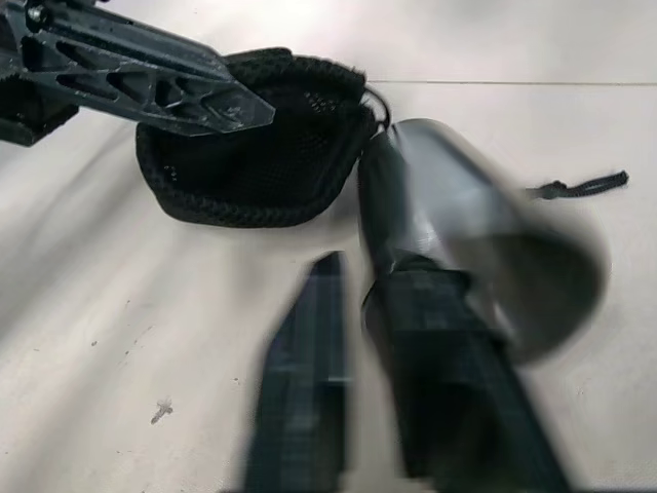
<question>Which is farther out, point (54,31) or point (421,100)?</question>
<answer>Point (421,100), I'd say.</answer>
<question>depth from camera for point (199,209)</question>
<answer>It's roughly 15.5cm from the lens.</answer>
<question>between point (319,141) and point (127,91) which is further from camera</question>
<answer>Point (319,141) sits farther back.</answer>
